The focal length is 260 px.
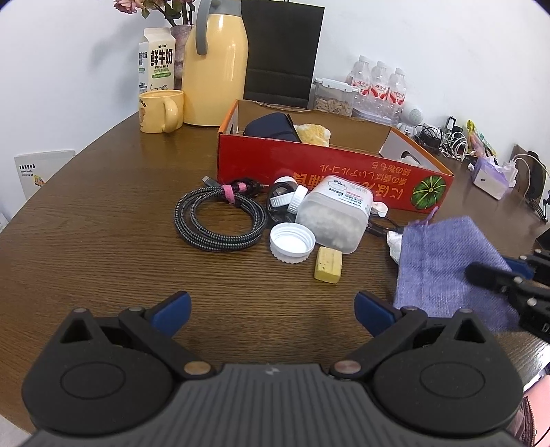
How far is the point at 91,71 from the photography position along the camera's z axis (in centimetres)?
56.1

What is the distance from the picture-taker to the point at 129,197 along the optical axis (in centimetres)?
27.1

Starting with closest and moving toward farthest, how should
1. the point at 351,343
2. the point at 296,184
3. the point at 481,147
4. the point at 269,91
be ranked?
1. the point at 351,343
2. the point at 296,184
3. the point at 269,91
4. the point at 481,147

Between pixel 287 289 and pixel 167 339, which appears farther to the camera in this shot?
pixel 287 289

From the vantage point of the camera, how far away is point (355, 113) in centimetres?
63.2

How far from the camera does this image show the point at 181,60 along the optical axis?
0.488 m

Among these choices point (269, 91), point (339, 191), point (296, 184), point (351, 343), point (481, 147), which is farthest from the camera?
point (481, 147)

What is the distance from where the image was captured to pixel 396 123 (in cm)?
71.5

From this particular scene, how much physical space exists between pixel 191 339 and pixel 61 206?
24.8 centimetres

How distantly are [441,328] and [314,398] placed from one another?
60 mm

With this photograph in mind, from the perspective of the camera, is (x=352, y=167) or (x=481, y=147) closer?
(x=352, y=167)

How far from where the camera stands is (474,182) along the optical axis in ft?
1.720

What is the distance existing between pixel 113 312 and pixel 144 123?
1.351 ft

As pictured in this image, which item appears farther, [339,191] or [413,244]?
[339,191]

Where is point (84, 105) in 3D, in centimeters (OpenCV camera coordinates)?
(-65.2, -42.9, 62.8)

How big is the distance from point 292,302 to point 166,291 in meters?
0.098

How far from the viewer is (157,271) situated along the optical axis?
19.7cm

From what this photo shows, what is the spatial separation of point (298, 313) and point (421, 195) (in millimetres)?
255

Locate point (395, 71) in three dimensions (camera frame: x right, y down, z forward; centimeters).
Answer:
(38.1, -49.3, 62.3)

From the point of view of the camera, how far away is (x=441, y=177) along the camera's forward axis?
297mm

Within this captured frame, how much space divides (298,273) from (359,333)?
0.239ft

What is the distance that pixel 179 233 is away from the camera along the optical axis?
0.774ft

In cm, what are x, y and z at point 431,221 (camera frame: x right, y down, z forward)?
(23.6, -1.3, 33.2)
